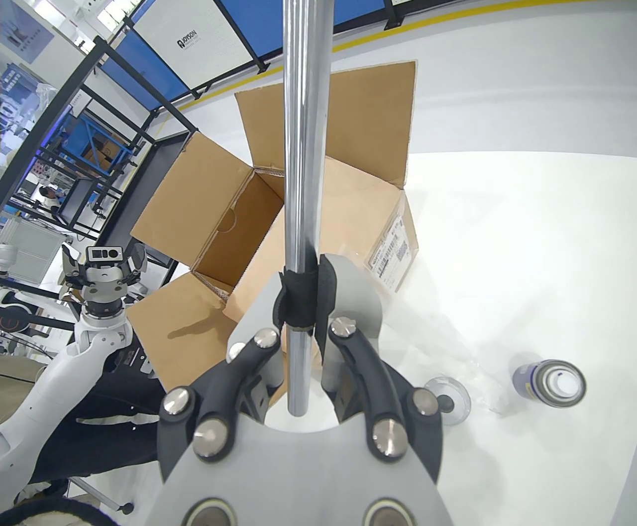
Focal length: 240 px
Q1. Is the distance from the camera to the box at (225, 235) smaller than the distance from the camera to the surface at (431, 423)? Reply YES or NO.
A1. NO.

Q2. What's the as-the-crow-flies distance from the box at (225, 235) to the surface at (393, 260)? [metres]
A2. 0.322 m.

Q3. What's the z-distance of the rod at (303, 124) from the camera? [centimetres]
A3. 8.2 cm.

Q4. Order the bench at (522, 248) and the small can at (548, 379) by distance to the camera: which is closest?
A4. The small can.

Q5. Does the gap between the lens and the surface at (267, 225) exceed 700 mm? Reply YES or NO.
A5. NO.

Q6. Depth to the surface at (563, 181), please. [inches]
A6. 13.1 in.

